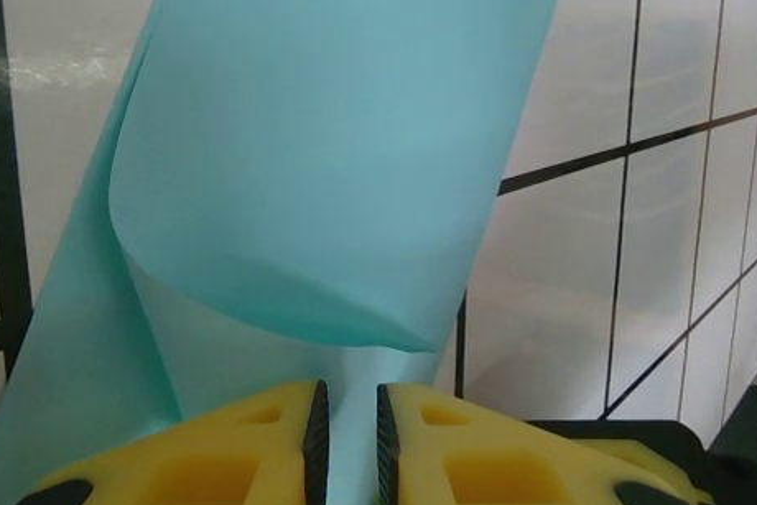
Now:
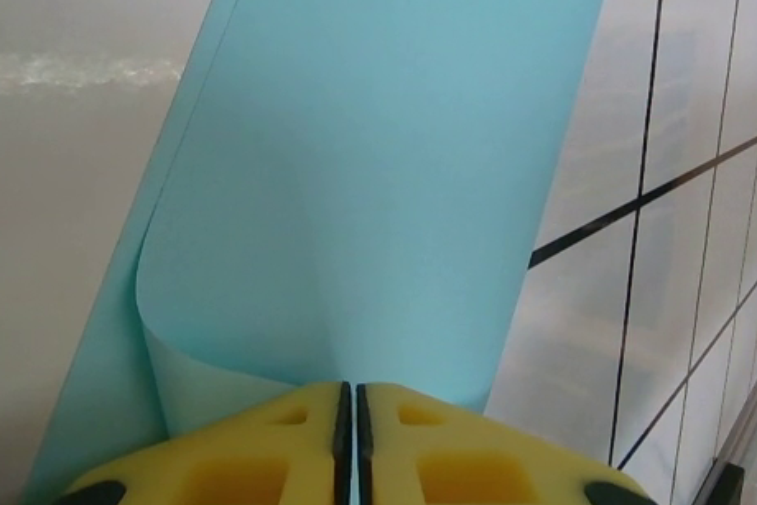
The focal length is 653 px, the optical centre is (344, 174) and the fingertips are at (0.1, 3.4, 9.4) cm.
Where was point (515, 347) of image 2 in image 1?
[486, 278]
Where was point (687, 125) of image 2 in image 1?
[674, 85]
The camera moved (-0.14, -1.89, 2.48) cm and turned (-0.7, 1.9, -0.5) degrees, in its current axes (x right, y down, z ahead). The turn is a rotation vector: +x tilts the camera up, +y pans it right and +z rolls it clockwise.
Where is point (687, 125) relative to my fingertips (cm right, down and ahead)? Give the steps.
Match in image 1: (674, 85)
Lens distortion: small
Without the rotation = (674, 85) rotated by (0.7, -1.9, 0.5) degrees = (649, 81)
Shift in y = 81 - 125 = -44 px
Pixels from centre = 81 - 174 = -93 px
Depth = (focal length * move down - pixels from centre * move ahead) / shift = (653 * (-1.89) - (-93) * 2.48) / (-44) = (-1234.17 - (-230.64)) / (-44) = -1003.53 / (-44) = 22.8 cm
Right of the camera = (x - centre x) * depth / focal length = (687 - 344) * 22.8 / 653 = 12.0 cm
Down from the camera = (y - centre y) * depth / focal length = (125 - 174) * 22.8 / 653 = -1.7 cm
Offset = (right, down, depth) - fingertips = (12.0, -1.7, 22.8) - (0.1, 3.4, 9.4) = (11.9, -5.1, 13.4) cm
Would closing now pinch that exact spot? no
